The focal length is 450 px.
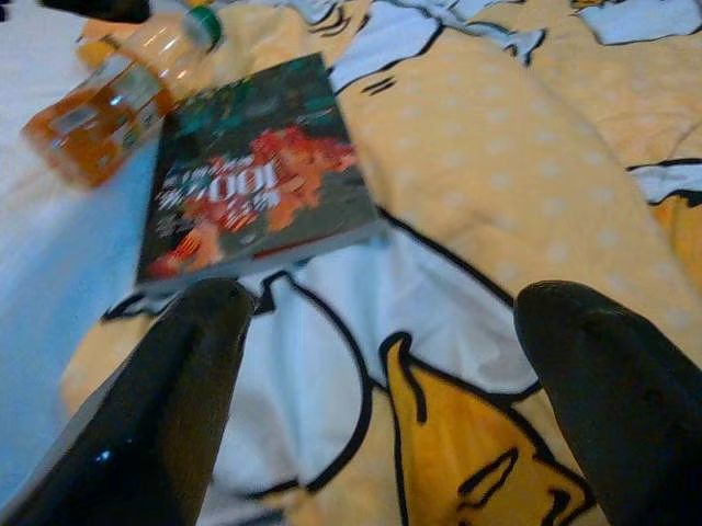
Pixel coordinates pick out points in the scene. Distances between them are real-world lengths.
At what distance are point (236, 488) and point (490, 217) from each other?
0.18 metres

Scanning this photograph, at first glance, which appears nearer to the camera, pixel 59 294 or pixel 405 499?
pixel 405 499

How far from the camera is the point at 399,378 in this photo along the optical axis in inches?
8.63

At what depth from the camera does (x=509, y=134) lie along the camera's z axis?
261 mm

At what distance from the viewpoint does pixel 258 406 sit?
8.16 inches

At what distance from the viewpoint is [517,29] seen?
16.98 inches

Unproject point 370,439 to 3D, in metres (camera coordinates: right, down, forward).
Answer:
(0.009, 0.083, 0.204)

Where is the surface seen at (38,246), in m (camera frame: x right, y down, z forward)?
(-0.202, -0.009, 0.284)

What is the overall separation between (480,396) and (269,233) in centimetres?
13.9

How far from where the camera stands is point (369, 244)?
246mm

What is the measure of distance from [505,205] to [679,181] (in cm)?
13.9

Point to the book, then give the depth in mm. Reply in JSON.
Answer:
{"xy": [258, 175], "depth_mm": 280}

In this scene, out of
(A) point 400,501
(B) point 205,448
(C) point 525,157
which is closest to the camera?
(B) point 205,448

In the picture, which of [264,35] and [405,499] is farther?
[264,35]

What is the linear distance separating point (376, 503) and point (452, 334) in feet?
0.28

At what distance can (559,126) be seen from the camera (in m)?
0.27

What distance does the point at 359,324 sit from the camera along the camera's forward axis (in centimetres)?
22.7

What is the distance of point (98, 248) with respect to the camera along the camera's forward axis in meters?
0.28
